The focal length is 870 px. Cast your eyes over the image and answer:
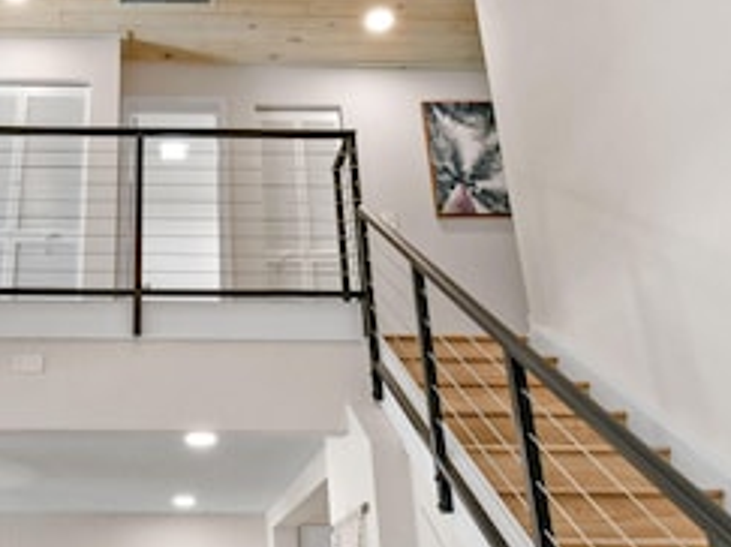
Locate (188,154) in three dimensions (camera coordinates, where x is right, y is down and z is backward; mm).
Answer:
(-1281, -847, -6095)

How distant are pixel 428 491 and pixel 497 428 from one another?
2.30 ft

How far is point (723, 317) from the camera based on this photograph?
3349 mm

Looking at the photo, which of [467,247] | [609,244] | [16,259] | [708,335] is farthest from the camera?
[467,247]

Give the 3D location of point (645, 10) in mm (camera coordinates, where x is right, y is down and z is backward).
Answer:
(1022, -1019, -3810)

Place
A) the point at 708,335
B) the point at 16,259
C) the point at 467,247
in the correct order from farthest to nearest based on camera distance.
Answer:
the point at 467,247
the point at 16,259
the point at 708,335

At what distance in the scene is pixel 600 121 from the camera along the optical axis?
4134mm

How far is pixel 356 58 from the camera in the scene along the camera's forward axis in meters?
6.51

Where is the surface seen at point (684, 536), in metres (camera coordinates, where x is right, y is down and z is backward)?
(0.98, 0.86, -3.13)

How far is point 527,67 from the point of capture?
4.84 m

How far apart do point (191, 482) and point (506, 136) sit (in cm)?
273

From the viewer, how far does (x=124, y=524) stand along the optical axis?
21.7 feet

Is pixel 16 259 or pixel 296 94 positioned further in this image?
pixel 296 94

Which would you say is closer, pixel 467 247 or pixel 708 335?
pixel 708 335

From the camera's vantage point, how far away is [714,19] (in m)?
3.41

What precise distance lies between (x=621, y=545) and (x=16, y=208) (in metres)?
4.15

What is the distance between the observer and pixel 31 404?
3498 millimetres

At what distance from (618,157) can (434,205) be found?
2.35 metres

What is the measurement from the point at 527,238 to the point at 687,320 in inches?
57.5

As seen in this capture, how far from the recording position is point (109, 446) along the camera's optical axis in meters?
4.10

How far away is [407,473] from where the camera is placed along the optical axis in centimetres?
349

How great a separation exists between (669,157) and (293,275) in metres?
2.82

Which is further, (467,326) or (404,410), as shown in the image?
(467,326)
